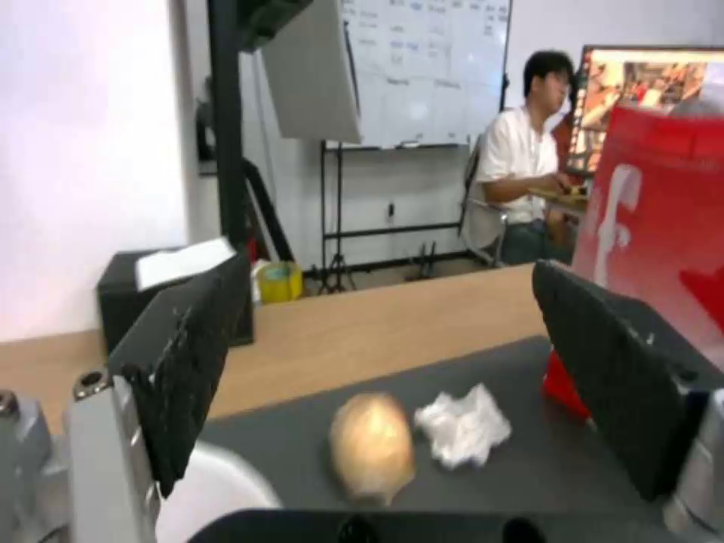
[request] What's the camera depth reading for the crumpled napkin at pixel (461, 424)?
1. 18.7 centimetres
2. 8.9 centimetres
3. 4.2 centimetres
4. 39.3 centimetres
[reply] 4.
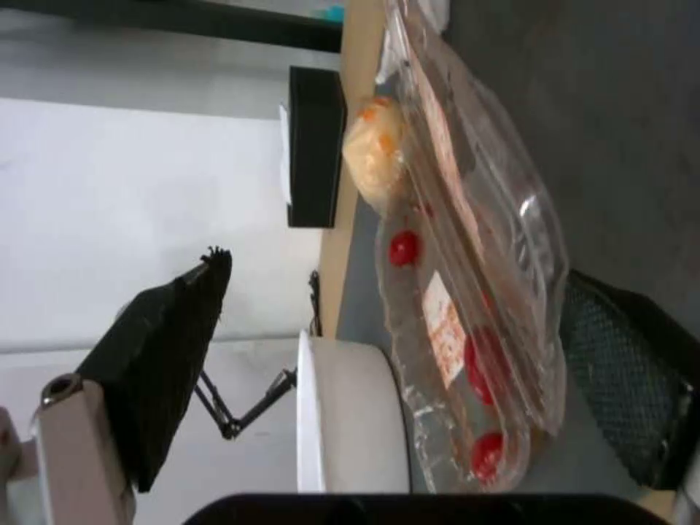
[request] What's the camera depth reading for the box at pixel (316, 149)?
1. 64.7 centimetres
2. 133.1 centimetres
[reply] 1.
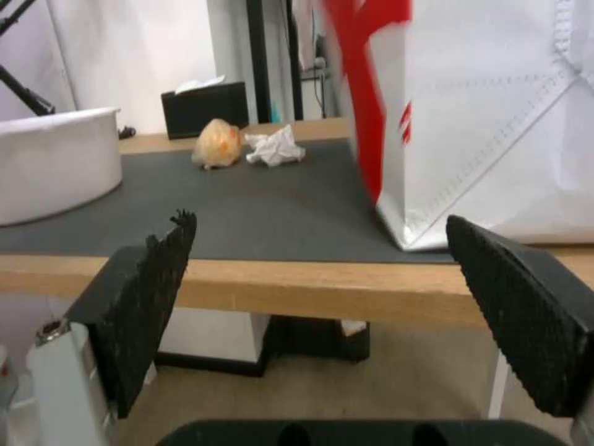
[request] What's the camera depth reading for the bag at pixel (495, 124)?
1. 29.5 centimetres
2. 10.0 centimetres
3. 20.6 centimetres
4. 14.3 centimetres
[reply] 3.
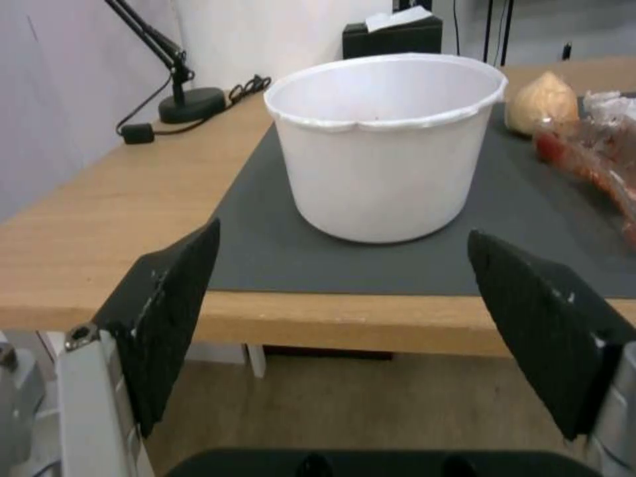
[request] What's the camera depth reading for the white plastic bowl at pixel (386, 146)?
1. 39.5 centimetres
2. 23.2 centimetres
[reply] 2.
